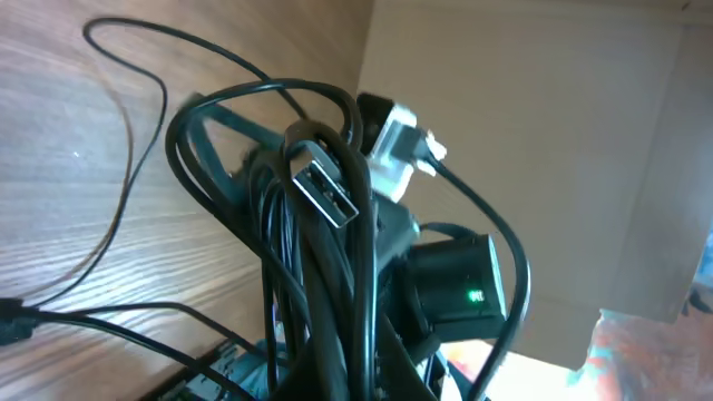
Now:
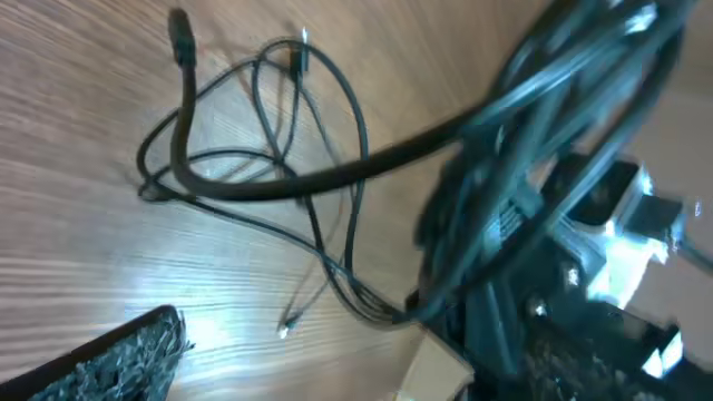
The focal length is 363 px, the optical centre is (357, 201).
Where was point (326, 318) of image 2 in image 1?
[227, 245]
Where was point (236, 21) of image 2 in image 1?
[53, 23]
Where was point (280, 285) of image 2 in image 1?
[175, 228]
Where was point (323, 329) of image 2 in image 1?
[228, 254]
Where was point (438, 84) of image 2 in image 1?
[264, 27]
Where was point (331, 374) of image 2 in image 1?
[248, 289]
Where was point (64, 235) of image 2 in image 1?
out of view
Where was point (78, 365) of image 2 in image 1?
on the gripper
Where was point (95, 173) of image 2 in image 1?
out of view
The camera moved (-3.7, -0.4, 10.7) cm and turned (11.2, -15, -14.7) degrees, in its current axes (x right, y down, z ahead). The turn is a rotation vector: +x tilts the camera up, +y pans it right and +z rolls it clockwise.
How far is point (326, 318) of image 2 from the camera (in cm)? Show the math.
Match in image 1: (227, 245)
Lens distortion: small
With the camera's turn undone = (227, 245) rotated by (-11.2, 15, 14.7) degrees = (308, 292)
Shift in y = 292 − 318 = -26 px
Pixels from centre = 292 − 201 = 91 px
Depth = (focal length × move down − pixels from centre × move ahead) / shift = (363 × (-0.4) − 91 × 10.7) / (-26) = (-145.2 − 973.7) / (-26) = -1118.9 / (-26) = 43.0 cm
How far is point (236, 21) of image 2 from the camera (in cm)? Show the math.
Match in image 1: (53, 23)
Lens distortion: small
With the camera's turn undone = (53, 23) rotated by (-11.2, 15, 14.7) degrees = (236, 77)
Shift in y = 77 − 21 = 56 px
Pixels from centre = 77 − 201 = -124 px
Depth = (focal length × move down − pixels from centre × move ahead) / shift = (363 × (-0.4) − (-124) × 10.7) / 56 = (-145.2 − (-1326.8)) / 56 = 1181.6 / 56 = 21.1 cm
